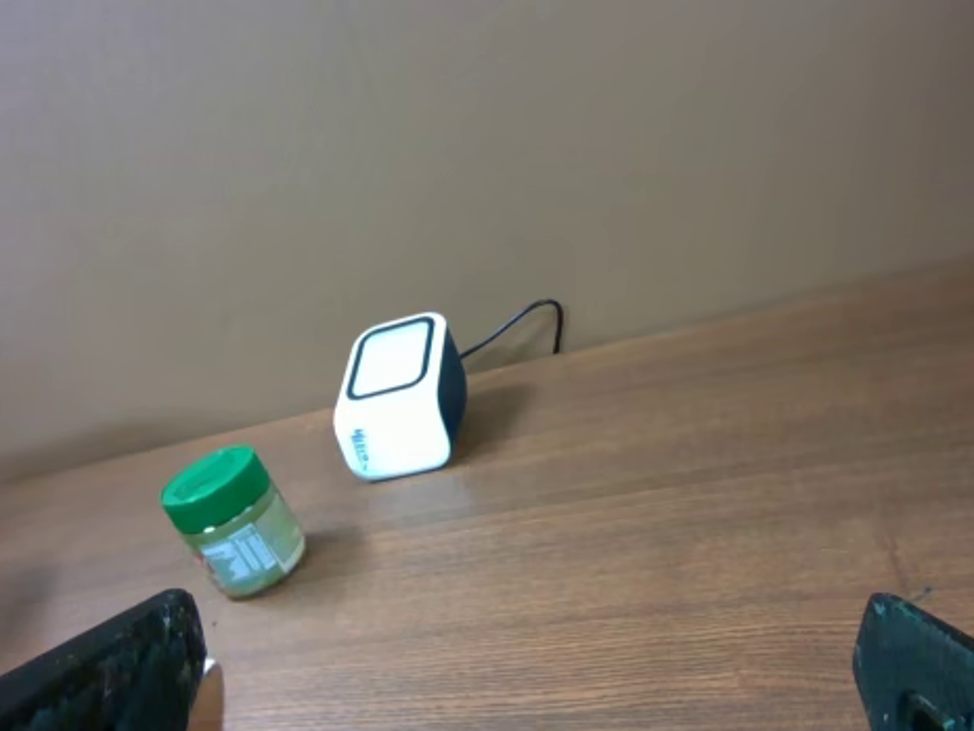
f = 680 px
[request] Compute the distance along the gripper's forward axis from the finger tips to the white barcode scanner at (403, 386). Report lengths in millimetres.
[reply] Roughly 400 millimetres
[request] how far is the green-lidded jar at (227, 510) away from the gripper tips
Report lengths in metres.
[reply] Roughly 0.387 metres
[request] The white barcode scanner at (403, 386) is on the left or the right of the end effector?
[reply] Left
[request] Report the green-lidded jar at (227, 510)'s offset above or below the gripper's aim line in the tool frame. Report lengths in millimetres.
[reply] 184 millimetres down
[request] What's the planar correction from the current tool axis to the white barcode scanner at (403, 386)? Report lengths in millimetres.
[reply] 100 millimetres left, 154 millimetres down
